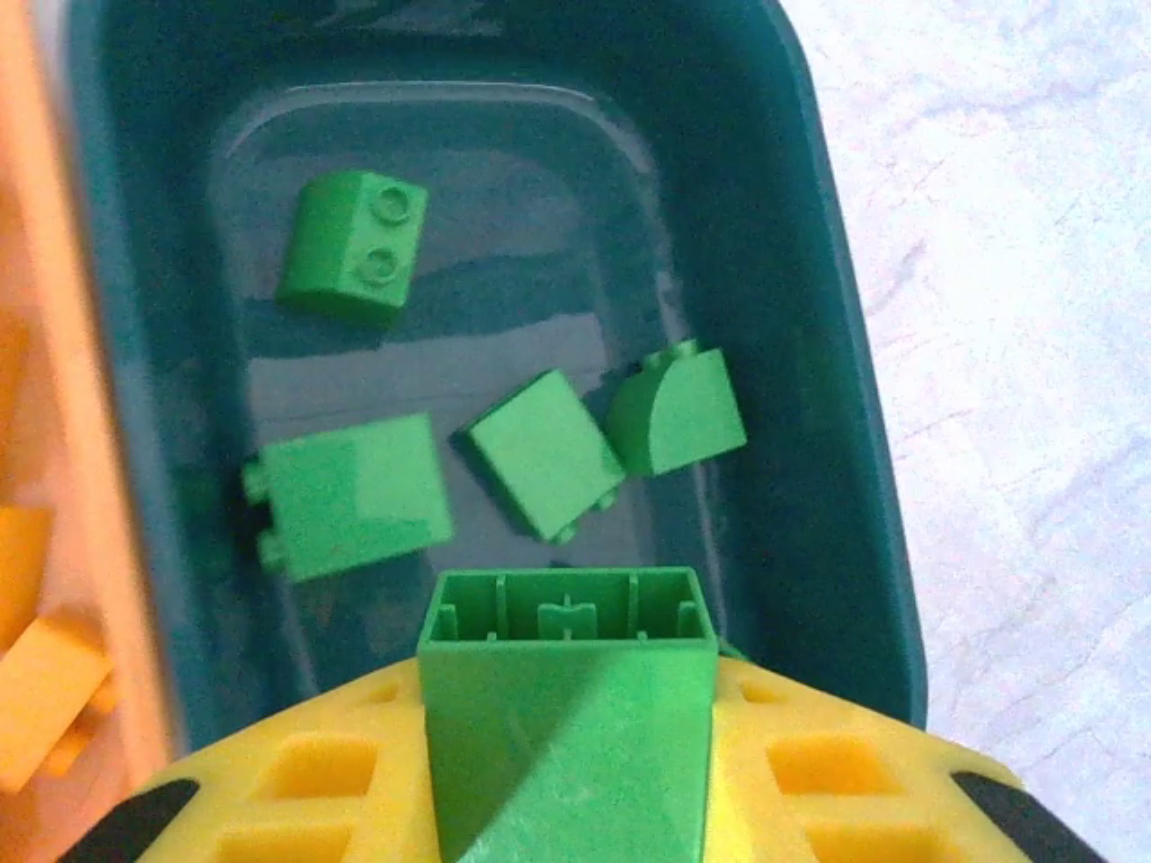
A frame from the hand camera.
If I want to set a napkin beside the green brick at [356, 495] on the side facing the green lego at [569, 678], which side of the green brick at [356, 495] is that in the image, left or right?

Right

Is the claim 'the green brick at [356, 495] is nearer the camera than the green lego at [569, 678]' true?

No

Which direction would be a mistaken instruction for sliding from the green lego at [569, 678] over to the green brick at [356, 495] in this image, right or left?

Right

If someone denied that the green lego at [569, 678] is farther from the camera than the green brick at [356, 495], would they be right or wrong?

Right

